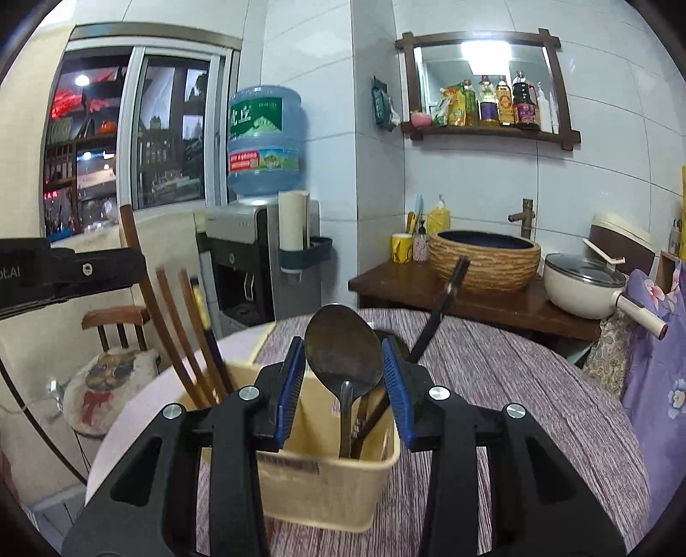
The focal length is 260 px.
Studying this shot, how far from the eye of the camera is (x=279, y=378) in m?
0.088

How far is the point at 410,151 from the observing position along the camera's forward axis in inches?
41.27

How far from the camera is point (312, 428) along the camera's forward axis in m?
0.184

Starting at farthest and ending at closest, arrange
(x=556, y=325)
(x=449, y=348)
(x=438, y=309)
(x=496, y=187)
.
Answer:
1. (x=496, y=187)
2. (x=556, y=325)
3. (x=449, y=348)
4. (x=438, y=309)

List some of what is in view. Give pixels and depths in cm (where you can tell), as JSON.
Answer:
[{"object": "woven basin", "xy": [484, 262], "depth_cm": 61.6}, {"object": "black utensil handle", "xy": [442, 308], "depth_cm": 14.6}, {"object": "purple striped cloth", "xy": [492, 364], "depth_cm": 39.0}, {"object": "dark metal spoon", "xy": [343, 347], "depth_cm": 12.2}, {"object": "white pot", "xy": [583, 282]}]

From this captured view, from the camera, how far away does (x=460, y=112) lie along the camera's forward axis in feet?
2.620

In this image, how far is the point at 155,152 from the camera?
708 mm

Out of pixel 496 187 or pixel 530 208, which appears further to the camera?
pixel 496 187

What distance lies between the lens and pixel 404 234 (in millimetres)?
1055

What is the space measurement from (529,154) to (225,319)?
1368mm

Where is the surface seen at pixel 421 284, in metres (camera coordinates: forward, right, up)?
(0.792, 0.240, -0.023)

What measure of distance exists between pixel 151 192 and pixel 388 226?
3.034 ft

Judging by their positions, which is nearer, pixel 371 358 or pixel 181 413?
pixel 181 413

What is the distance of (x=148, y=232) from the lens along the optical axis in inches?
27.84

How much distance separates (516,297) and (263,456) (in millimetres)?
758

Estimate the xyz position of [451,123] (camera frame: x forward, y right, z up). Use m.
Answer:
(0.834, 0.416, 0.592)

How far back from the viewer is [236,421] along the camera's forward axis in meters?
0.063
